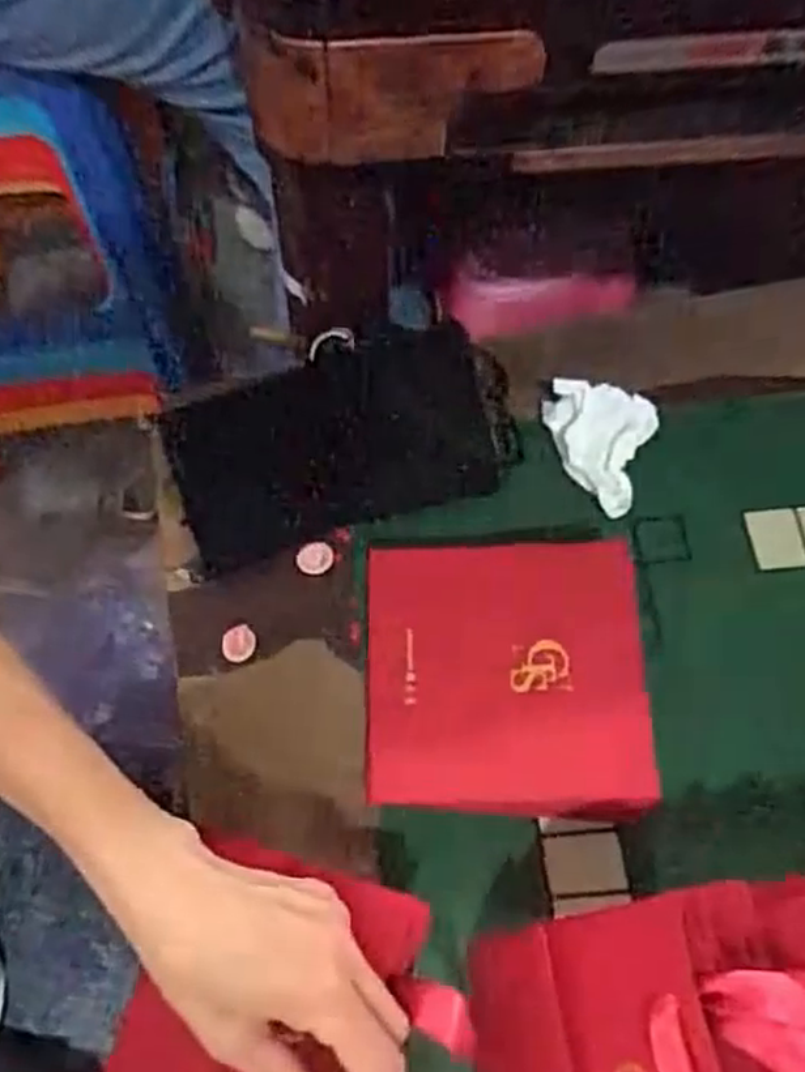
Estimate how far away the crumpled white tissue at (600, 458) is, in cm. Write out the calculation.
Edge pixels: (646, 397), (605, 516)
Physical span ~ 7.6 cm
Span in pixels = sqrt((646 - 605)**2 + (516 - 397)**2) = 126 px
Focal length ~ 940 px
Depth = focal length * physical span / span in pixels = 940 * 7.6 / 126 = 56.7 cm
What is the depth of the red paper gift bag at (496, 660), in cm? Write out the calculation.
Edge pixels: (366, 677), (646, 677)
Physical span ~ 14.8 cm
Span in pixels = 646 - 366 = 280 px
Depth = focal length * physical span / span in pixels = 940 * 14.8 / 280 = 49.7 cm
